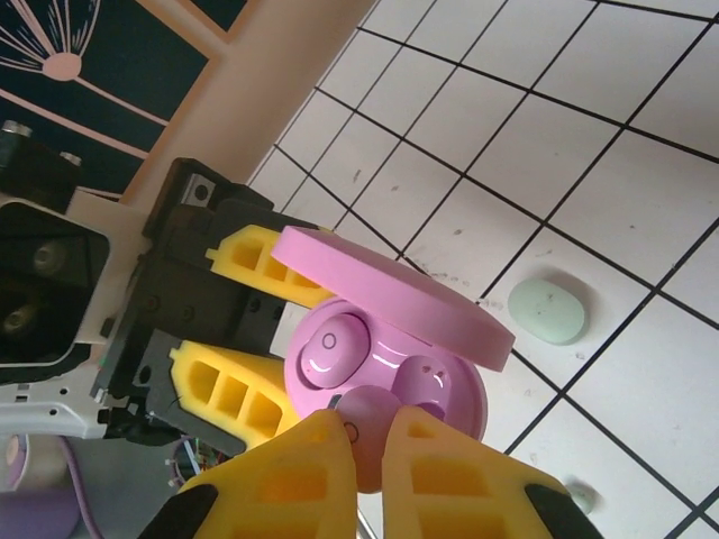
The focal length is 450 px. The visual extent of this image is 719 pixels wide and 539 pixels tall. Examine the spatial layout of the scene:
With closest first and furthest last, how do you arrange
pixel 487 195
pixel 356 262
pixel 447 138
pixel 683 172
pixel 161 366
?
1. pixel 356 262
2. pixel 161 366
3. pixel 683 172
4. pixel 487 195
5. pixel 447 138

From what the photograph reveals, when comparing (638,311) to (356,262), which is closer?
(356,262)

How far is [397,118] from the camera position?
0.52 meters

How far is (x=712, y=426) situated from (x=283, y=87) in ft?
2.13

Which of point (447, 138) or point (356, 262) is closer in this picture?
point (356, 262)

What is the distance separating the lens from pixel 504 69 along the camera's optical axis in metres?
0.45

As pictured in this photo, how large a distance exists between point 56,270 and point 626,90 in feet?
1.39

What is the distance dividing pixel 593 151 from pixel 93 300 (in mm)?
380

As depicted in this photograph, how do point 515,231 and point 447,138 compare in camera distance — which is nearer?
point 515,231

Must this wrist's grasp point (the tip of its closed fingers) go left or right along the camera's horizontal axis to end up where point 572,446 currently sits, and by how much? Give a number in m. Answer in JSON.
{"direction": "right", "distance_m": 0.151}

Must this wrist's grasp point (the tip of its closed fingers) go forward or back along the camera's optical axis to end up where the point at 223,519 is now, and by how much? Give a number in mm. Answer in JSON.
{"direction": "back", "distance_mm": 37}

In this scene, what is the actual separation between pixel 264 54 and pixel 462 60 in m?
0.31

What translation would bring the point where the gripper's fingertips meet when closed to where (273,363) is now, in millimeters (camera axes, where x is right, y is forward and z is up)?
(-31, 57, 4)

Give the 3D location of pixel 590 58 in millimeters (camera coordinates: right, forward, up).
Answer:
(209, 397, 195)

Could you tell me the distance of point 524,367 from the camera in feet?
1.16

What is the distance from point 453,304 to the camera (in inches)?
3.27

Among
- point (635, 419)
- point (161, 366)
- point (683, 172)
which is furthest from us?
point (683, 172)

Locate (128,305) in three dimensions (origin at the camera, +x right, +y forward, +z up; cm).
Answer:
(-8.1, 15.5, -1.1)

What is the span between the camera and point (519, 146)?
0.41 m

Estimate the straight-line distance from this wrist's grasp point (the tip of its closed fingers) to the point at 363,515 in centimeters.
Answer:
35.3

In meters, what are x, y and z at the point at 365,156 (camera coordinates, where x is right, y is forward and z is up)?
(0.008, 0.529, 0.140)

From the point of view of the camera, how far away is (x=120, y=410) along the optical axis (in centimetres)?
15.7

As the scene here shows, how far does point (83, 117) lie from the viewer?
22.14 inches

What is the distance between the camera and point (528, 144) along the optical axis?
409 mm

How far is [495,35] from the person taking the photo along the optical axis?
0.47 m

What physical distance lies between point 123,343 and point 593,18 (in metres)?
0.47

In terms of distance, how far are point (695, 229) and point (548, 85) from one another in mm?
188
